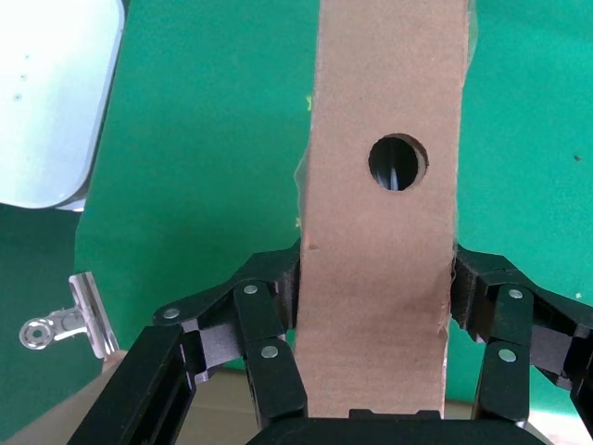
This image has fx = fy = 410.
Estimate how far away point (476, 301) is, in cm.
12.5
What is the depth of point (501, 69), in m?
0.419
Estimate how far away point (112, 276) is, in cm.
39.5
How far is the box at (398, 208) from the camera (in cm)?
13.7
